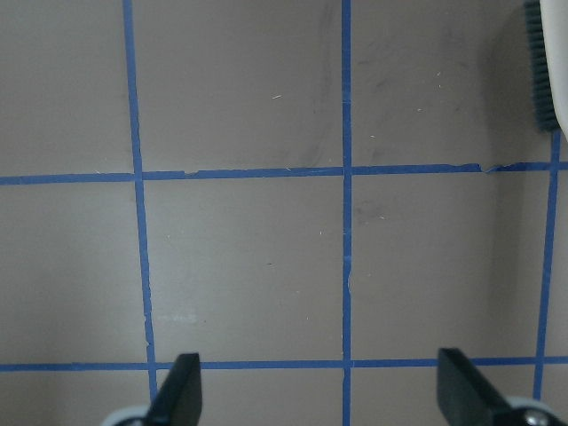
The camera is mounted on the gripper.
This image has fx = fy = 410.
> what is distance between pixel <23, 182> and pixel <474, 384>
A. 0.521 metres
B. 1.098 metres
A. 0.521 metres
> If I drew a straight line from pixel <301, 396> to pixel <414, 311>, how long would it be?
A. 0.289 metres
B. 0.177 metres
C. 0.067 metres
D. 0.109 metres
B. 0.177 metres
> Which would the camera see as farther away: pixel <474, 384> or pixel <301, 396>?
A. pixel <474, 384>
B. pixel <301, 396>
B. pixel <301, 396>
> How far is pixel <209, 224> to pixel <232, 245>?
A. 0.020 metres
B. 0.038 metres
B. 0.038 metres
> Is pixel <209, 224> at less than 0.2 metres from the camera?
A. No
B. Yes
A. No
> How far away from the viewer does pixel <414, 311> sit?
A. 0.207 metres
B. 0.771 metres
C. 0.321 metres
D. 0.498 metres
D. 0.498 metres
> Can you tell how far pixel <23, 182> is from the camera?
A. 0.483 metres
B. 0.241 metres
A. 0.483 metres
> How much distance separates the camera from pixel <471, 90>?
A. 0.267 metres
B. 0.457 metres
B. 0.457 metres
